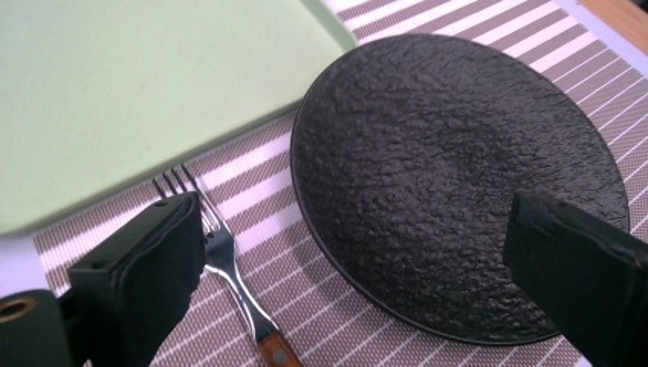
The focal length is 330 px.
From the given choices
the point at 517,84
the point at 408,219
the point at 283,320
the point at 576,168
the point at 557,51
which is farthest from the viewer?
the point at 557,51

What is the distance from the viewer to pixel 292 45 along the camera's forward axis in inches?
10.07

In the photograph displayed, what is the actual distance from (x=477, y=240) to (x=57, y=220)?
23.9 cm

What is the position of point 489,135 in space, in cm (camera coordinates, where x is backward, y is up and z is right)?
(-22.8, 3.3, 11.5)

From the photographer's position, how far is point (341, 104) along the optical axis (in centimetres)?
21.8

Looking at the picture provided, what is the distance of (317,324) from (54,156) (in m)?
0.183

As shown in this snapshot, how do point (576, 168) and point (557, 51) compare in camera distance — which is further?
point (557, 51)

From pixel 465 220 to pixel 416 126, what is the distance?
7.0 cm

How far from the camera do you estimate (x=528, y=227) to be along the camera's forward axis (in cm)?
8.1

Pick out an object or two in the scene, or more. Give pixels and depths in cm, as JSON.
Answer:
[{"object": "black plate", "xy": [459, 176], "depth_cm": 21.3}]

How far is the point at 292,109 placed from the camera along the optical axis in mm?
228

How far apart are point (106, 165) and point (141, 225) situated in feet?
0.514

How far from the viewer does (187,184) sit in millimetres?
200

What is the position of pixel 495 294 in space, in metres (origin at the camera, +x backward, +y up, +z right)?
(-0.177, -0.060, 0.092)

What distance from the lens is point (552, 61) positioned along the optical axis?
0.283m

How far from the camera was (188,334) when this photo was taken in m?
0.167

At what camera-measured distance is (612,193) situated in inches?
8.13

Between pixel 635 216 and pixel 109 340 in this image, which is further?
pixel 635 216
